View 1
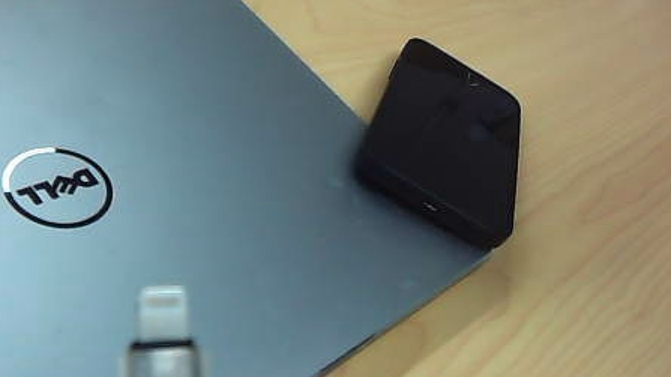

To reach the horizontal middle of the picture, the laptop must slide right.
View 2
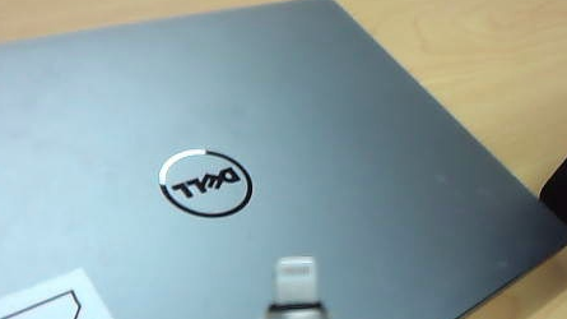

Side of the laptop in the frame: left.
